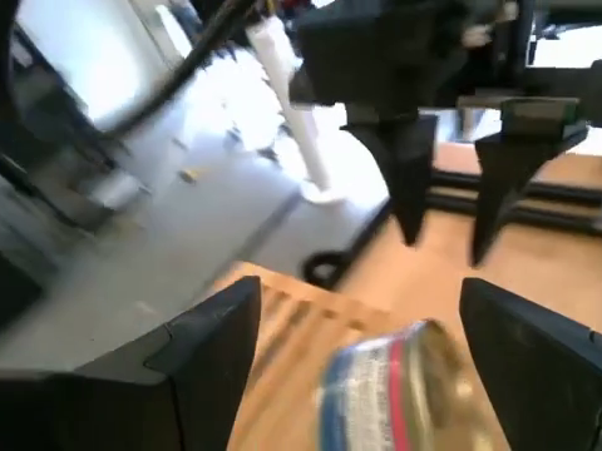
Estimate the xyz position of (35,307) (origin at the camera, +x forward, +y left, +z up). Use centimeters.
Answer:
(254.5, 163.2, -50.7)

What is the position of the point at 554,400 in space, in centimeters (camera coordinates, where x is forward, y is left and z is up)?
(6.9, -4.5, -3.1)

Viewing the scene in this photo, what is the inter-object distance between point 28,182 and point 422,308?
3.078 metres

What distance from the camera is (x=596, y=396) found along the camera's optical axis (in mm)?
60

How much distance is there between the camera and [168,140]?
3799mm

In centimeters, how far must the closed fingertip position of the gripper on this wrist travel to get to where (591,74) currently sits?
12.5

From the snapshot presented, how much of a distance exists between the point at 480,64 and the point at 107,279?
2.673m

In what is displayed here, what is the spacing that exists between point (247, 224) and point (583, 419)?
7.907 feet

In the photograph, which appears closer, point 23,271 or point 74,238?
point 23,271

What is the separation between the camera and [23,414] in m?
0.037

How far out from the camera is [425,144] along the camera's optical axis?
21.8 centimetres

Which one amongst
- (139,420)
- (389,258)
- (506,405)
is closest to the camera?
(139,420)

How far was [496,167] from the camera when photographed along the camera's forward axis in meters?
0.170

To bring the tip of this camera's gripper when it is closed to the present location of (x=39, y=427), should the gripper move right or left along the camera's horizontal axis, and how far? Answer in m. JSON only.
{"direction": "left", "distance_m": 0.039}

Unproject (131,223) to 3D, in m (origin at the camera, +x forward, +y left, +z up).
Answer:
(2.935, 1.207, 0.012)

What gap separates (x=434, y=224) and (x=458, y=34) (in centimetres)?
48.6

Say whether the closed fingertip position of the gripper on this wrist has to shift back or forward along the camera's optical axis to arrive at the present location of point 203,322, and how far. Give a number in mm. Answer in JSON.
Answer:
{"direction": "back", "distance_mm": 29}

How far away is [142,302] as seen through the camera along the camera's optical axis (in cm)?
223.0

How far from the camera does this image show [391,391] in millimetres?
135

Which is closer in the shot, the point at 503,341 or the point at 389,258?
the point at 503,341

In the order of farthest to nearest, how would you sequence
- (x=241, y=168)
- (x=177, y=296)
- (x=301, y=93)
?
1. (x=241, y=168)
2. (x=177, y=296)
3. (x=301, y=93)

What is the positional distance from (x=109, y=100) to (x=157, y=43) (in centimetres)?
77.4

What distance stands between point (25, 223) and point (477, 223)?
3.149m

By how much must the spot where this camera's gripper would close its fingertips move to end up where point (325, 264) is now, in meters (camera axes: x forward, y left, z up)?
(0.477, -0.021, -0.037)

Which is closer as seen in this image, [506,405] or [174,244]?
[506,405]

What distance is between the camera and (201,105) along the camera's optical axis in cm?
406.5

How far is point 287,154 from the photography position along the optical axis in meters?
2.920
